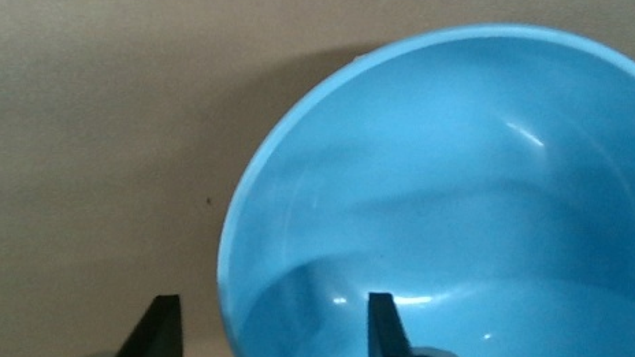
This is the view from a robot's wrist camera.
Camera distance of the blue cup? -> around 17.8 cm
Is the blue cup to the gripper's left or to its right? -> right
